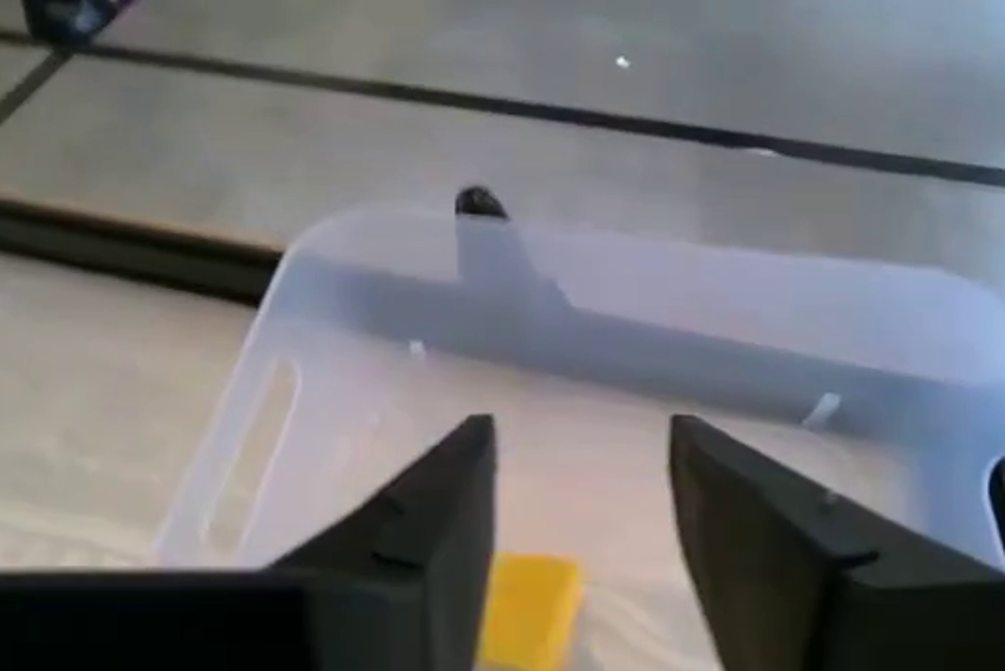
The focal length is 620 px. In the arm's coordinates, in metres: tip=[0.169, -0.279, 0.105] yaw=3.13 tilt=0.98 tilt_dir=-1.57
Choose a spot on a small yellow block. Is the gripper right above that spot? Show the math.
Small yellow block: at (526, 658)
Going straight down, the gripper lands at: (554, 593)
Gap right in the picture ≈ -0.008 m
Gap up in the picture ≈ -0.018 m
Picture right, in the arm's axes = (cos(yaw), sin(yaw)) = (cos(3.13), sin(3.13)) = (-1.000, 0.012)
Picture up, in the arm's axes = (-sin(yaw), cos(yaw)) = (-0.012, -1.000)
Move = gap right × picture right + gap up × picture up = -0.008 × (-1.000, 0.012) + (-0.018) × (-0.012, -1.000) = (0.008, 0.018) m
Goal = tip + move = (0.169, -0.279) + (0.008, 0.018) = (0.177, -0.261) m
Distance to move = √(0.008² + 0.018²) = 0.01970 m
Lined up (within 0.02 m)? 0.01970 < 0.02, so yes
